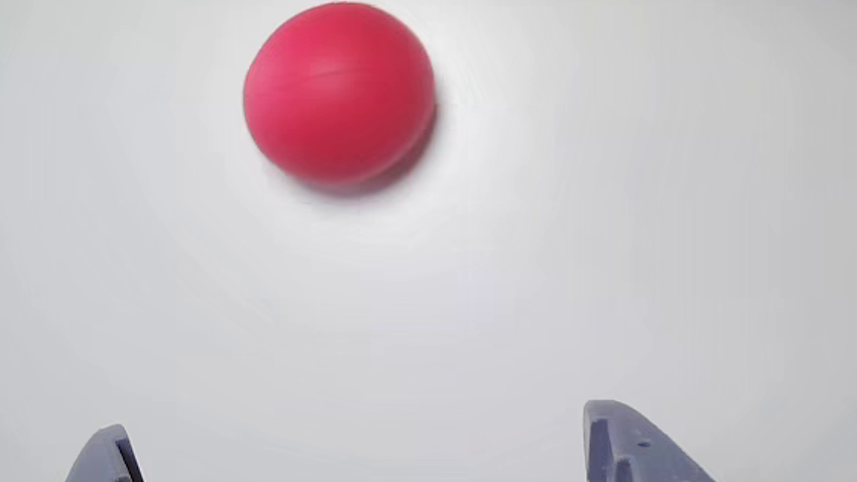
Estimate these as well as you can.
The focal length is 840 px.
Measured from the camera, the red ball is 8.8 inches away.
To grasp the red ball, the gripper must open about 2.3 inches.
